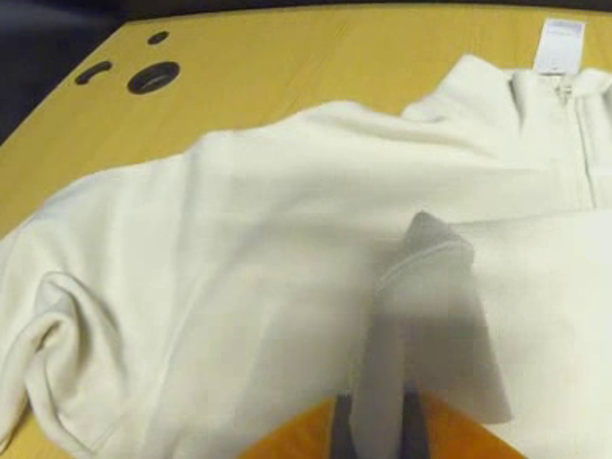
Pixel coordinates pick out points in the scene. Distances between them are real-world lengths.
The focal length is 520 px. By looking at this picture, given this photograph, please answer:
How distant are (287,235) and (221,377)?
0.328ft

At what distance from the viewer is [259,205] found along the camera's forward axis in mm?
312

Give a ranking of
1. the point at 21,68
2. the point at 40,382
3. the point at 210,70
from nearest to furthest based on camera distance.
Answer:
the point at 40,382
the point at 210,70
the point at 21,68

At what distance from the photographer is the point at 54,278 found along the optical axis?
0.918ft

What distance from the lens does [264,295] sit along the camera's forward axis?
10.42 inches

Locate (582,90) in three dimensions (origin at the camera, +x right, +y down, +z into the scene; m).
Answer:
(0.201, -0.113, 0.318)

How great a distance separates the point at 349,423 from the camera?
125mm

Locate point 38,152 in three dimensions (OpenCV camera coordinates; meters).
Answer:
(-0.261, -0.077, 0.438)

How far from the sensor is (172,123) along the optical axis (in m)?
0.410

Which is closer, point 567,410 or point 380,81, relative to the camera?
point 567,410

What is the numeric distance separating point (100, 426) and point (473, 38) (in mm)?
435

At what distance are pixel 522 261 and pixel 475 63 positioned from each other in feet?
0.659

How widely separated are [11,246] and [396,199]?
265mm

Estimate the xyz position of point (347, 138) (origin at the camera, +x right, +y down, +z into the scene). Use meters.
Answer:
(0.028, -0.070, 0.335)

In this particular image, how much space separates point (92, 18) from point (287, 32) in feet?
0.905

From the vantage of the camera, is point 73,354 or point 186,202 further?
point 186,202

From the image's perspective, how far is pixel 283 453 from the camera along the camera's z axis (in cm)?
11.0

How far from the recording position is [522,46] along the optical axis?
1.251 ft

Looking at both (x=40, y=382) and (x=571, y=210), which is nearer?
(x=40, y=382)

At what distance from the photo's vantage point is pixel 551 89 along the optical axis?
326 mm

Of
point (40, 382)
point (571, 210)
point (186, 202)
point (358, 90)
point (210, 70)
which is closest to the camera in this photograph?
point (40, 382)

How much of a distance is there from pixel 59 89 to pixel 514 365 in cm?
55.3

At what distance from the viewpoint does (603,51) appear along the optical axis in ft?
1.173
